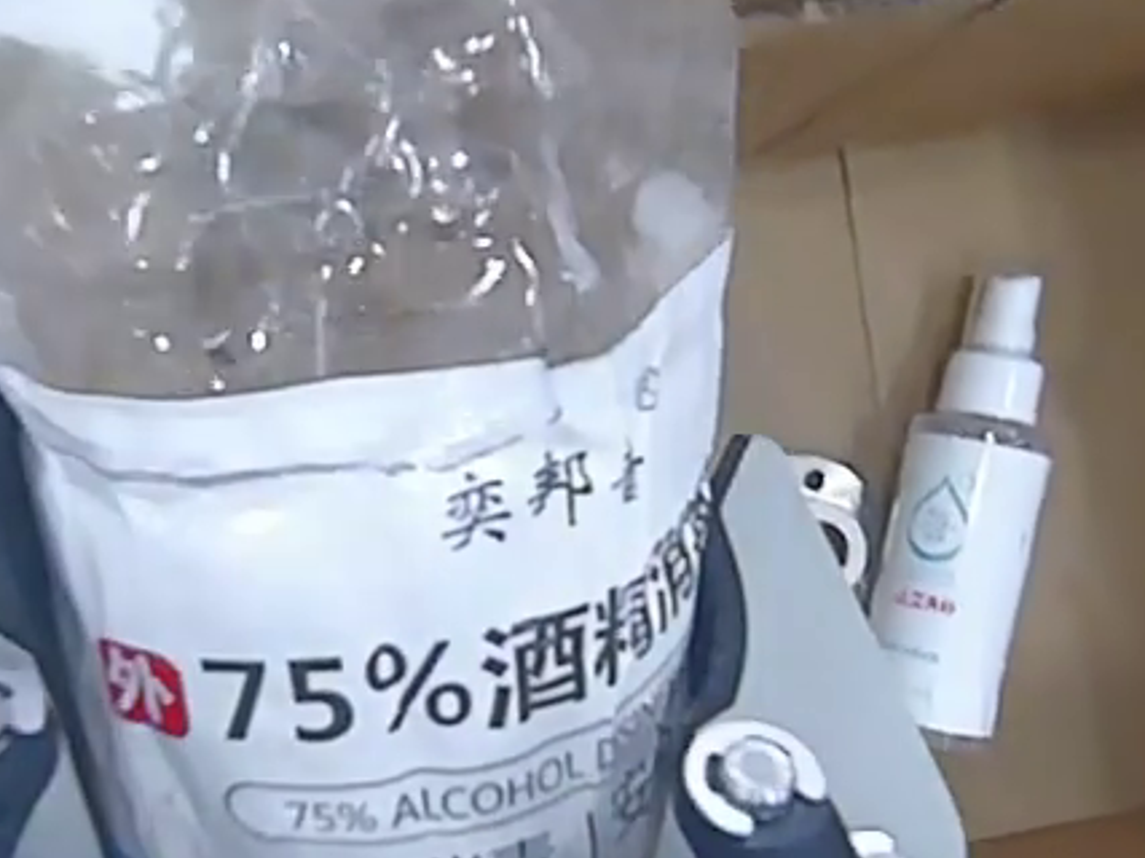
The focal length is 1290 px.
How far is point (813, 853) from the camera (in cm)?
8.3
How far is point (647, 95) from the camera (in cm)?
8.7
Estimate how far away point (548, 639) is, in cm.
9.2
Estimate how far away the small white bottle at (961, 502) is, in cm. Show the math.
True span ≈ 3.8 cm
Opposite edges: (896, 489), (1038, 519)
Span in pixels = √((1038 − 896)² + (519 − 489)²) = 145 px
Distance from the camera = focal length × true span ÷ span in pixels = 1290 × 3.8 ÷ 145 = 33.8 cm
